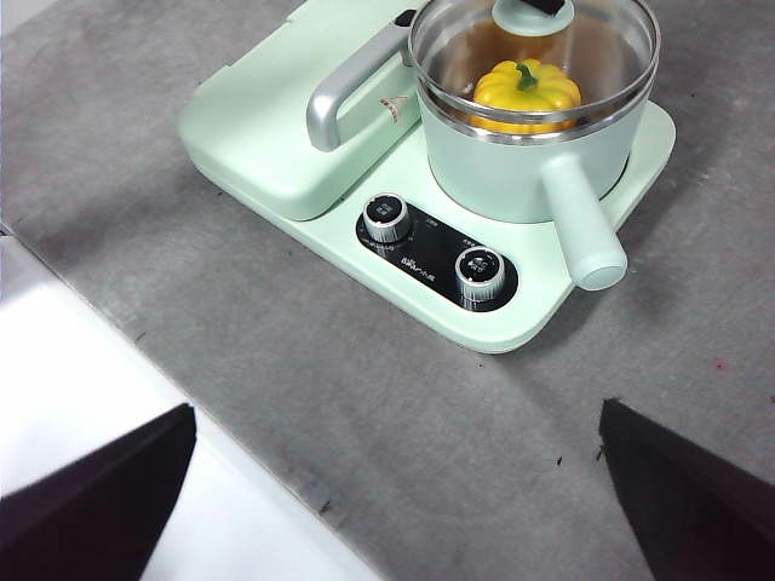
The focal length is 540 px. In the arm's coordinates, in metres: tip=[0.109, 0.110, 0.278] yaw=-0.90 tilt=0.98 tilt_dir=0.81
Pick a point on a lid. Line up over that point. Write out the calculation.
Lid: at (607, 47)
Going straight down, the gripper lands at: (478, 574)
Error right in the picture ≈ 0.120 m
Error up in the picture ≈ 0.304 m
Picture right, in the arm's axes = (cos(yaw), sin(yaw)) = (cos(-0.90), sin(-0.90)) = (0.622, -0.783)
Picture up, in the arm's axes = (-sin(yaw), cos(yaw)) = (0.783, 0.622)
Move = error right × picture right + error up × picture up = 0.120 × (0.622, -0.783) + 0.304 × (0.783, 0.622) = (0.313, 0.095) m
Goal = tip + move = (0.109, 0.110) + (0.313, 0.095) = (0.422, 0.205) m
Length of the move = √(0.313² + 0.095²) = 0.327 m
Lined up before moving (within 0.02 m)? 0.327 ≥ 0.02, so no
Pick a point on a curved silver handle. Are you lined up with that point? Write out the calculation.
Curved silver handle: at (372, 55)
Going straight down, the gripper lands at: (478, 574)
Error right in the picture ≈ -0.045 m
Error up in the picture ≈ 0.336 m
Picture right, in the arm's axes = (cos(yaw), sin(yaw)) = (cos(-0.90), sin(-0.90)) = (0.622, -0.783)
Picture up, in the arm's axes = (-sin(yaw), cos(yaw)) = (0.783, 0.622)
Move = error right × picture right + error up × picture up = -0.045 × (0.622, -0.783) + 0.336 × (0.783, 0.622) = (0.235, 0.244) m
Goal = tip + move = (0.109, 0.110) + (0.235, 0.244) = (0.344, 0.354) m
Length of the move = √(0.235² + 0.244²) = 0.339 m
Lined up (within 0.02 m)? 0.339 ≥ 0.02, so no
